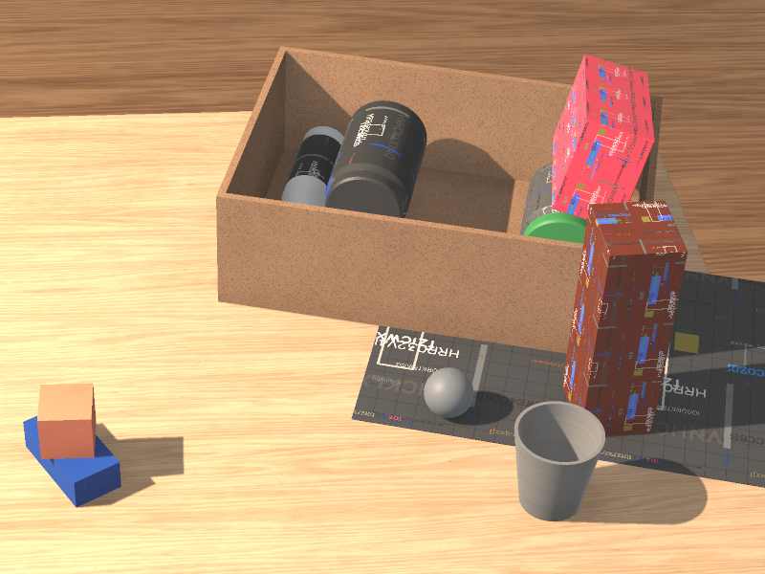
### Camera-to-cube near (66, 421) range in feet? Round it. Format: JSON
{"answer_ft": 4}

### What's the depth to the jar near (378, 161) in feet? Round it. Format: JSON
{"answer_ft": 5}

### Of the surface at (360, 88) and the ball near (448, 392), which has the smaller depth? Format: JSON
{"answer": "ball near (448, 392)"}

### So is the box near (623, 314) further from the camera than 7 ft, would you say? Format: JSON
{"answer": false}

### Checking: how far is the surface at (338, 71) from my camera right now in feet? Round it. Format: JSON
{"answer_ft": 6}

